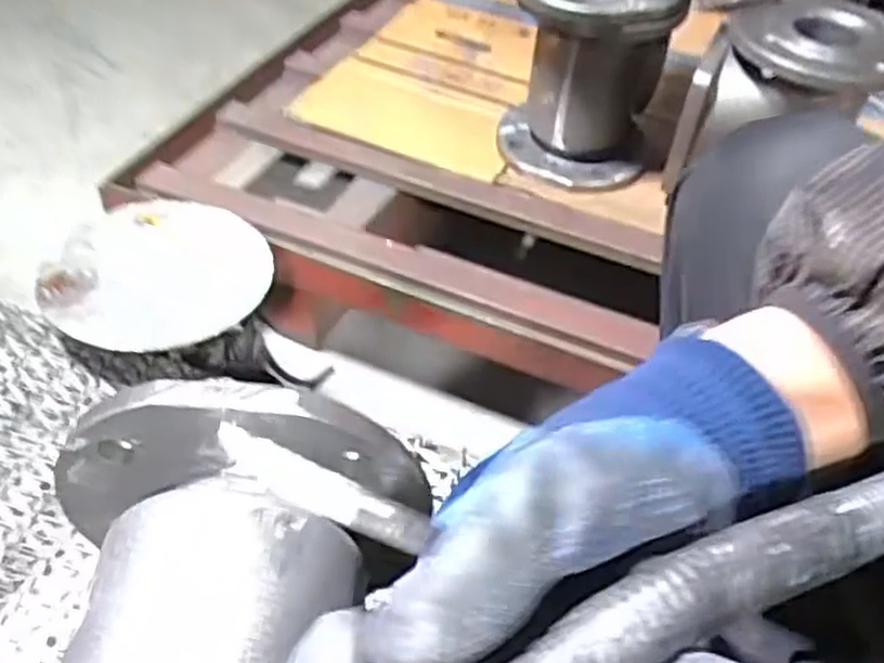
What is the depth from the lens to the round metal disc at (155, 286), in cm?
62.1
